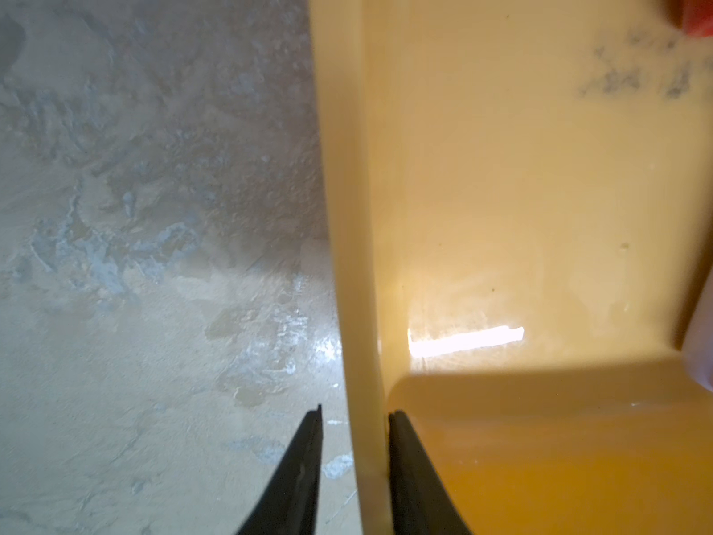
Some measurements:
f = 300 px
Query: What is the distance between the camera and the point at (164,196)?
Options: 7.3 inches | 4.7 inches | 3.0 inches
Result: 4.7 inches
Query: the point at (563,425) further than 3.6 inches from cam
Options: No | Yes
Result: Yes
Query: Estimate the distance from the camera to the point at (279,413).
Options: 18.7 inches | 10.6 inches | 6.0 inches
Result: 6.0 inches
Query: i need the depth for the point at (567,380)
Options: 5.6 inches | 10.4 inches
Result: 5.6 inches
